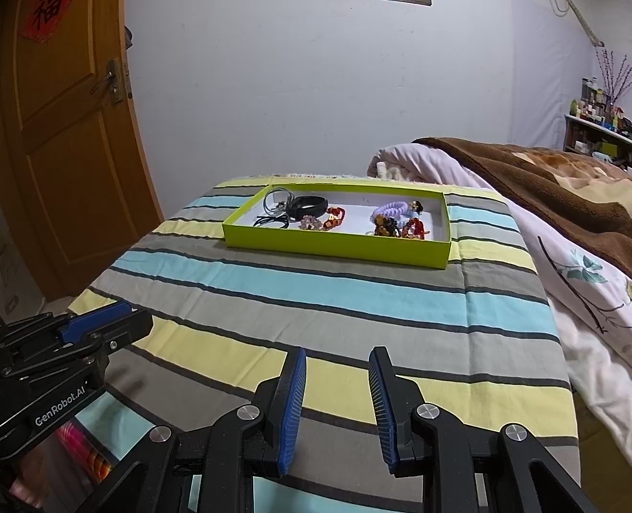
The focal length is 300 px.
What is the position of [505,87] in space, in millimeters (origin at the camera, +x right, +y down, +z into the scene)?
(1133, -1087, 1315)

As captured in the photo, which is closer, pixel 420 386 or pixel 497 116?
pixel 420 386

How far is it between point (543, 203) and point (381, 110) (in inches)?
40.61

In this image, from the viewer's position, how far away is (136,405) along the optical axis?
0.614ft

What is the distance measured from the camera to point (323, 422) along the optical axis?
0.175m

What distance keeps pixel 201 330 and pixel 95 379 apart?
0.523 feet

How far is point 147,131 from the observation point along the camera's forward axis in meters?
1.159

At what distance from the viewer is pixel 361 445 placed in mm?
157

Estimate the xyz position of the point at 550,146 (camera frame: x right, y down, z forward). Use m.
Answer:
(1.734, -0.885, 1.577)

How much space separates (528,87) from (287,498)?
224.4 cm

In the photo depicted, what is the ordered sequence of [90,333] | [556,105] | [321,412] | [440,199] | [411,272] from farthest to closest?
[556,105] → [440,199] → [411,272] → [321,412] → [90,333]

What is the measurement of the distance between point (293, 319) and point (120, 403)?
179 mm

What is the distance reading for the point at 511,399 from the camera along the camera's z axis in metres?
0.160

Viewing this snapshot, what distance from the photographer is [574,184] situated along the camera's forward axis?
54.9 centimetres

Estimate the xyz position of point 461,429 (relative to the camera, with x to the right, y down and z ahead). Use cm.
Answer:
(3.9, 4.6, 6.2)

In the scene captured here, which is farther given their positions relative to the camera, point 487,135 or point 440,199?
point 487,135

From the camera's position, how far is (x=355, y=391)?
0.193 meters

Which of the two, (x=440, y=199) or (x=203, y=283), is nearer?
(x=203, y=283)

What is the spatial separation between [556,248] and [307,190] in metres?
0.433

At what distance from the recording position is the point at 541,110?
55.52 inches

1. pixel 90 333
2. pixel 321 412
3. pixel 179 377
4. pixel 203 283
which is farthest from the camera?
pixel 203 283

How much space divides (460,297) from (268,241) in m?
0.226

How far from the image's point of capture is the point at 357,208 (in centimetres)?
44.0
